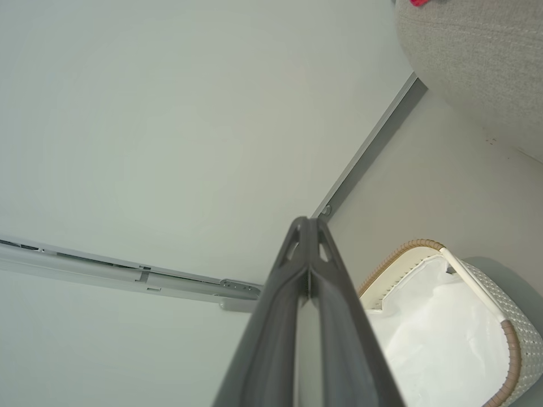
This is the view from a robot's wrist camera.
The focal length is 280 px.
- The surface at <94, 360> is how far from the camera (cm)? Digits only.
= 64.6
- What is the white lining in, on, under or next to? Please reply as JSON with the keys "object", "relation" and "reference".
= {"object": "white lining", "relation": "in", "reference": "woven basket"}
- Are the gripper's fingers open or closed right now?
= The gripper looks closed, with its finger tips together.
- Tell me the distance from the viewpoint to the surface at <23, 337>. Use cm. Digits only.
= 62.8
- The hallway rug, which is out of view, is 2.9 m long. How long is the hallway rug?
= 2.9 m
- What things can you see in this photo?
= I can see a grey gripper, a woven container with a white lining, a grey fabric-covered object, a small bit of something red, pale flat surfaces and metal-looking rails.
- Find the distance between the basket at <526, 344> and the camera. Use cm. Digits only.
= 26.0
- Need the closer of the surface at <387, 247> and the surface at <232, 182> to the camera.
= surface at <387, 247>
